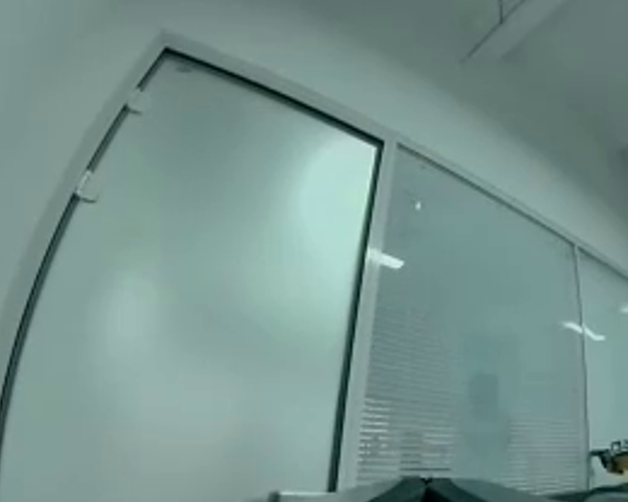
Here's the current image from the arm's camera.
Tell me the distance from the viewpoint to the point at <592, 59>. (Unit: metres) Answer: Roughly 1.990 m from the viewpoint.
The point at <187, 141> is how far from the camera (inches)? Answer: It's roughly 48.0 in from the lens.
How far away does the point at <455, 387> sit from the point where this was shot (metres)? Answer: Close to 1.174 m.
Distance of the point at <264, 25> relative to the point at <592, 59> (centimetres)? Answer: Close to 221.3 cm.
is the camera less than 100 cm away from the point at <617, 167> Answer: No
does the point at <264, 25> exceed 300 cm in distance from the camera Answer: No
